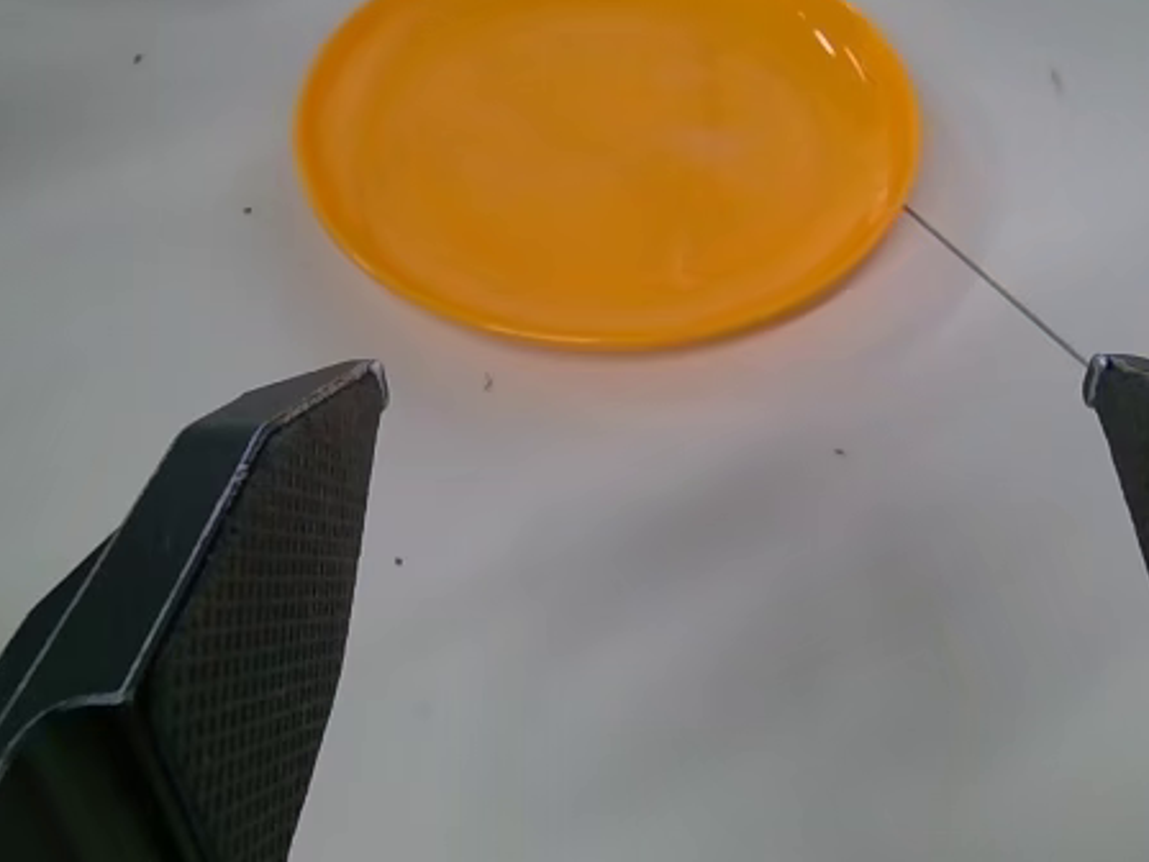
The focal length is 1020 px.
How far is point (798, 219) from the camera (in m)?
0.318
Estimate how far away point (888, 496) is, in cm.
26.2
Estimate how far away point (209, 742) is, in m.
0.064
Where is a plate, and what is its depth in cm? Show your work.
Location: (606, 129)
Endpoints: (296, 139), (919, 139)
Size in pixels = 919 − 296 = 623 px
True size ≈ 20.3 cm
Depth = focal length × true size ÷ size in pixels = 1020 × 20.3 ÷ 623 = 33.2 cm
